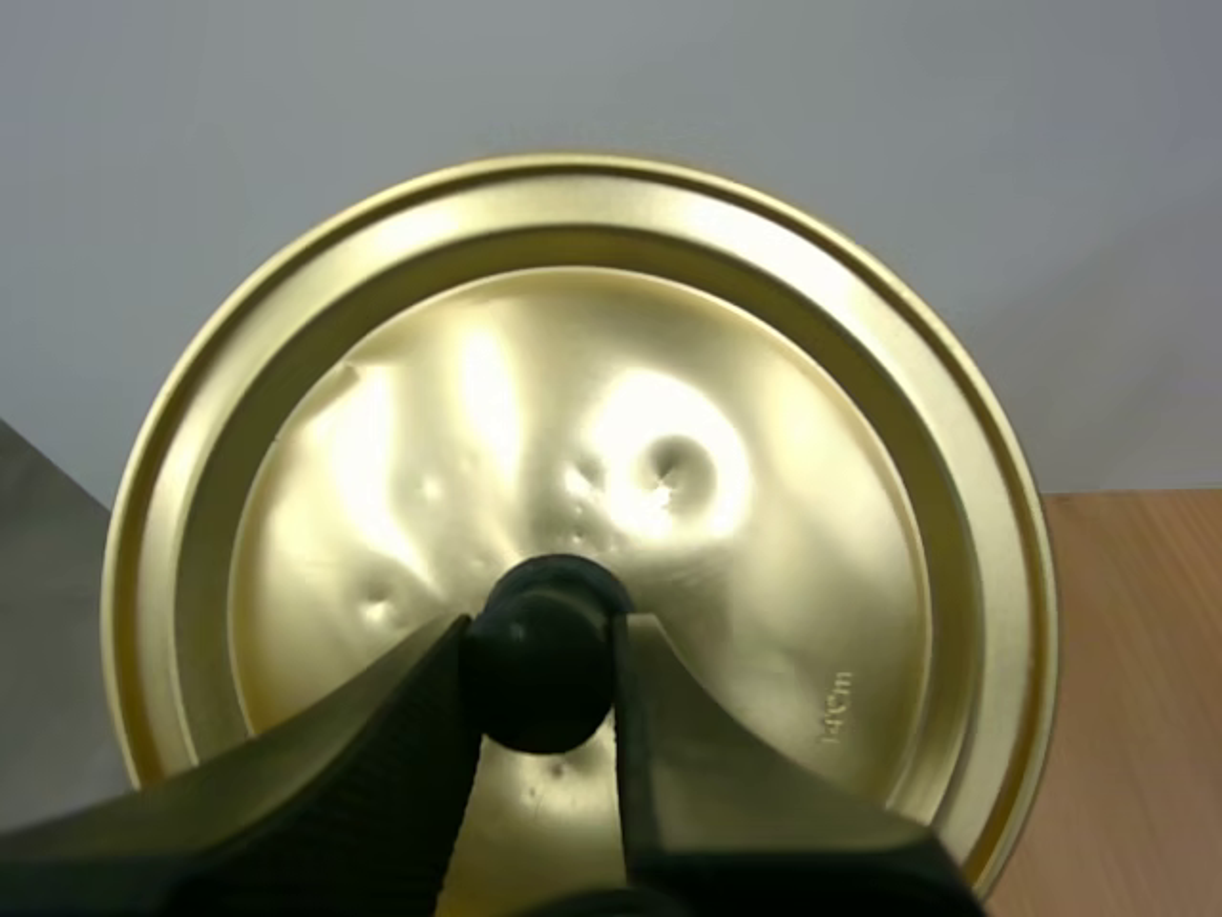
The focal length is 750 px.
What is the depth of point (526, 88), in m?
0.296
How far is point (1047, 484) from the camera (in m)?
0.485
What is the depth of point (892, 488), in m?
0.148
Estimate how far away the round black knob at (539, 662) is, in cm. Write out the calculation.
Actual span ≈ 3.4 cm
Endpoints: (524, 753), (557, 555)
Span in the image = sqrt((557 - 524)^2 + (753 - 555)^2) = 201 px
Distance from the camera = focal length * actual span / span in the image = 750 * 3.4 / 201 = 12.7 cm
